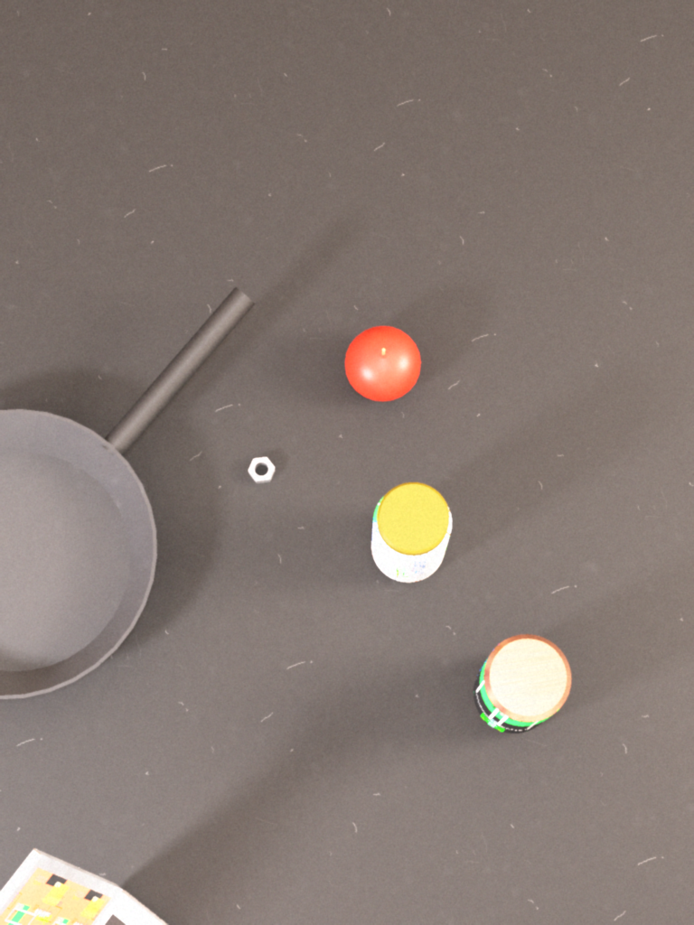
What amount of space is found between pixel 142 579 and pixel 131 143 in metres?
0.401

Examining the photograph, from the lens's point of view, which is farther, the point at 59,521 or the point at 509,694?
the point at 59,521

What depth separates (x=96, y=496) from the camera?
4.689 feet

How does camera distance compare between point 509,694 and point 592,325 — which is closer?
point 509,694

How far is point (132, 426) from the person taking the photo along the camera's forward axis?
1.398 m

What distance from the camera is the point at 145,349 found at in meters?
1.464

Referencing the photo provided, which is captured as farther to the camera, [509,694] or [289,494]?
[289,494]

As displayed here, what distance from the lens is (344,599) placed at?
4.634 feet

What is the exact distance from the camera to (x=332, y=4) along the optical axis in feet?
5.054

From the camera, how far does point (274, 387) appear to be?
1.456m

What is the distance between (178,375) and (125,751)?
1.021 ft

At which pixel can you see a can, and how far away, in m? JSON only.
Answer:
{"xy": [521, 684], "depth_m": 1.274}

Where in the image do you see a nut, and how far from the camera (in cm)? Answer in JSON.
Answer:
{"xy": [259, 462], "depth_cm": 143.3}

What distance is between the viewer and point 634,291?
147.6 cm

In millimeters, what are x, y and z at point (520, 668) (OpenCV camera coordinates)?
(131, 156, 1277)

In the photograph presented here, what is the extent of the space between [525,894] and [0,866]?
422 mm

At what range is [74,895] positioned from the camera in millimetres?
1269

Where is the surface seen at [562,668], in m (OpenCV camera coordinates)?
(0.163, 0.156, 1.277)

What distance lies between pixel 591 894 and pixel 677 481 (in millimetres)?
350
